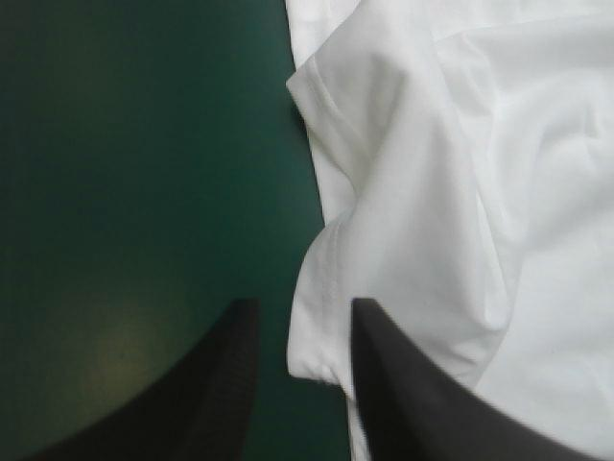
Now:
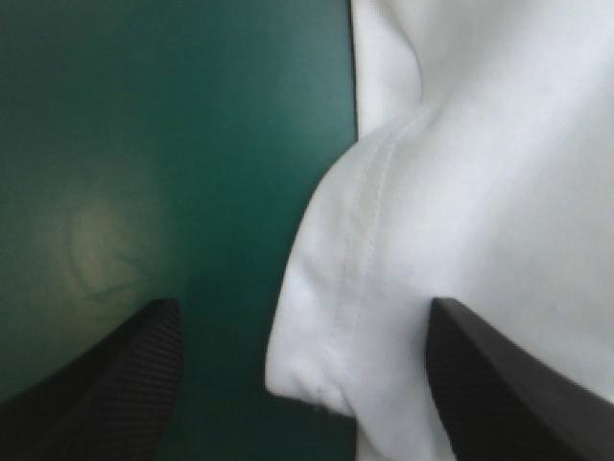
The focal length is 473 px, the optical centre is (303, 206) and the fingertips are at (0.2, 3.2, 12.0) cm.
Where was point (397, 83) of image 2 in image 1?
[341, 194]
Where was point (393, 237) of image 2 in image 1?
[344, 275]
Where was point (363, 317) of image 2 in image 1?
[336, 324]
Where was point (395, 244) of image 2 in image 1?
[346, 278]
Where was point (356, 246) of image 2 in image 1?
[327, 283]
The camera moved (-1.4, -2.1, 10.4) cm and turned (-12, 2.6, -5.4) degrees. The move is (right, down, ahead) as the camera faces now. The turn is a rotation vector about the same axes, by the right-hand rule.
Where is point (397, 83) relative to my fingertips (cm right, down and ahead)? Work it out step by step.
In image 1: (341, 194)
Lens distortion: small
Corrected for the turn = (341, 194) rotated by (12, -2.6, 5.4) degrees = (326, 96)
Shift in x = 326 - 397 = -71 px
Pixels from centre = 326 - 303 = 23 px
Depth = (focal length * move right - pixels from centre * move ahead) / shift = (473 * (-1.4) - 23 * 10.4) / (-71) = (-662.2 - 239.2) / (-71) = -901.4 / (-71) = 12.7 cm
Right of the camera = (x - centre x) * depth / focal length = (397 - 303) * 12.7 / 473 = 2.5 cm
Down from the camera = (y - centre y) * depth / focal length = (83 - 206) * 12.7 / 473 = -3.3 cm
Offset = (right, down, depth) - fingertips = (2.5, -3.3, 12.7) - (0.2, 3.2, 12.0) = (2.3, -6.5, 0.7) cm
Would closing now pinch that exact spot? no
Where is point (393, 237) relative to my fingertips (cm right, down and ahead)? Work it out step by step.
In image 1: (344, 275)
Lens distortion: small
Corrected for the turn = (344, 275) rotated by (12, -2.6, 5.4) degrees = (320, 178)
Shift in x = 320 - 393 = -73 px
Pixels from centre = 320 - 303 = 17 px
Depth = (focal length * move right - pixels from centre * move ahead) / shift = (473 * (-1.4) - 17 * 10.4) / (-73) = (-662.2 - 176.8) / (-73) = -839 / (-73) = 11.5 cm
Right of the camera = (x - centre x) * depth / focal length = (393 - 303) * 11.5 / 473 = 2.2 cm
Down from the camera = (y - centre y) * depth / focal length = (237 - 206) * 11.5 / 473 = 0.8 cm
Offset = (right, down, depth) - fingertips = (2.2, 0.8, 11.5) - (0.2, 3.2, 12.0) = (2.0, -2.4, -0.5) cm
Would closing now pinch that exact spot? no
